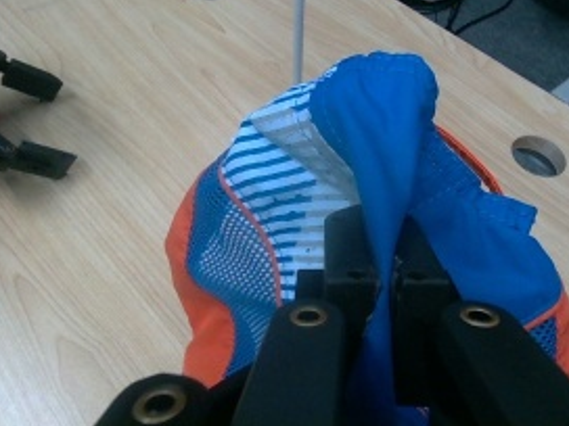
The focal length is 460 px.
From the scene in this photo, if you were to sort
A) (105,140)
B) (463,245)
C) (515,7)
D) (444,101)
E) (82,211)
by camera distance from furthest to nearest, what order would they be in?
(515,7), (444,101), (105,140), (82,211), (463,245)

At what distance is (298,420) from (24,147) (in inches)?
13.57

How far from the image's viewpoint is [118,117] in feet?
1.363

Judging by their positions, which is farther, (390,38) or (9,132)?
(390,38)

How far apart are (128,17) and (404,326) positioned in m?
0.515

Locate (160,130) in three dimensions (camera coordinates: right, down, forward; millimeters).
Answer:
(-107, -71, 407)

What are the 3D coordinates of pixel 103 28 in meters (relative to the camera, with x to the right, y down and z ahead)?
(-0.185, -0.191, 0.489)

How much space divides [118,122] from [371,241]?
36.9cm

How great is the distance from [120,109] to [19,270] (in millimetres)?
166

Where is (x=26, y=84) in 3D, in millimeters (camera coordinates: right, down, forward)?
(-215, -108, 401)

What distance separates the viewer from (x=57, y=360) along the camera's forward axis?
292 mm

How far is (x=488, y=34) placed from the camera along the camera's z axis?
1.493 m

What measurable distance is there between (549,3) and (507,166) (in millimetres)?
1622

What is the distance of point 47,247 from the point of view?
1.109 ft

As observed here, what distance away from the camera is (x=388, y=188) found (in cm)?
9.5

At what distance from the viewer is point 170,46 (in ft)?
1.554

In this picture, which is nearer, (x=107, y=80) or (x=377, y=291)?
(x=377, y=291)

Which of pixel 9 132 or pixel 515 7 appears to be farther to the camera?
pixel 515 7

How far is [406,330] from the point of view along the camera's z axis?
77 millimetres

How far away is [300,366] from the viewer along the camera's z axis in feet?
0.197

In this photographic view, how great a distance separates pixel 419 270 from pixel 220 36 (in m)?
0.458

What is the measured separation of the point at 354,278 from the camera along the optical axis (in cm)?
8.1

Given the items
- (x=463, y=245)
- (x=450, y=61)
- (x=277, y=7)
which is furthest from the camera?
(x=277, y=7)
